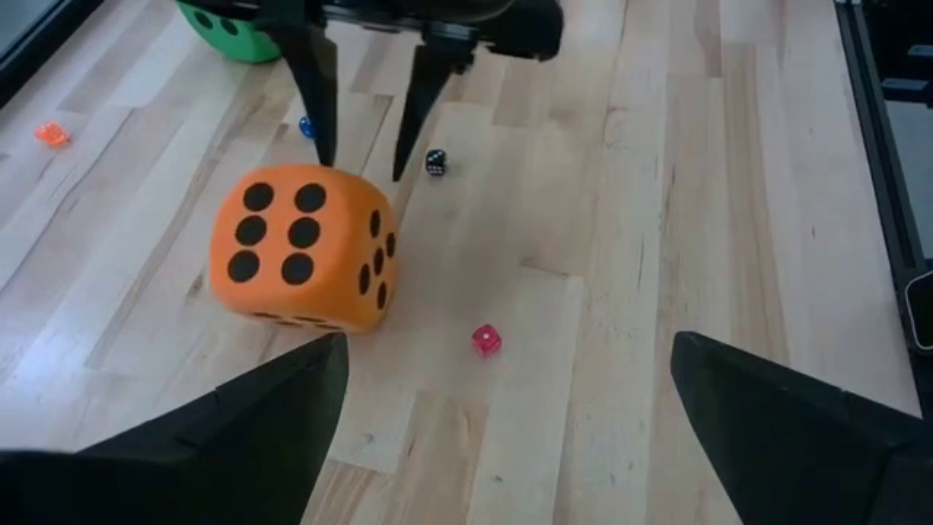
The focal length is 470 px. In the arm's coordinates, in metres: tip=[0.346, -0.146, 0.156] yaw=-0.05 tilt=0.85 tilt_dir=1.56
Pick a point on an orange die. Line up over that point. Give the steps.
Orange die: at (302, 241)
Going straight down, the gripper lands at: (506, 450)
Error right in the picture ≈ -0.098 m
Error up in the picture ≈ 0.087 m
Picture right, in the arm's axes = (cos(yaw), sin(yaw)) = (cos(-0.05), sin(-0.05)) = (0.999, -0.050)
Picture up, in the arm's axes = (-sin(yaw), cos(yaw)) = (0.050, 0.999)
Move = error right × picture right + error up × picture up = -0.098 × (0.999, -0.050) + 0.087 × (0.050, 0.999) = (-0.094, 0.092) m
New position = tip + move = (0.346, -0.146) + (-0.094, 0.092) = (0.252, -0.054) m
Distance to move = √((-0.094)² + 0.092²) = 0.132 m
Lined up to begin with (within 0.02 m)? 0.132 ≥ 0.02, so no
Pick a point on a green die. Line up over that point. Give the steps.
Green die: at (244, 44)
Going straight down, the gripper lands at: (506, 450)
Error right in the picture ≈ -0.217 m
Error up in the picture ≈ 0.331 m
Picture right, in the arm's axes = (cos(yaw), sin(yaw)) = (cos(-0.05), sin(-0.05)) = (0.999, -0.050)
Picture up, in the arm's axes = (-sin(yaw), cos(yaw)) = (0.050, 0.999)
Move = error right × picture right + error up × picture up = -0.217 × (0.999, -0.050) + 0.331 × (0.050, 0.999) = (-0.200, 0.342) m
New position = tip + move = (0.346, -0.146) + (-0.200, 0.342) = (0.146, 0.196) m
Distance to move = √((-0.200)² + 0.342²) = 0.396 m
Lined up to begin with (within 0.02 m)? 0.396 ≥ 0.02, so no
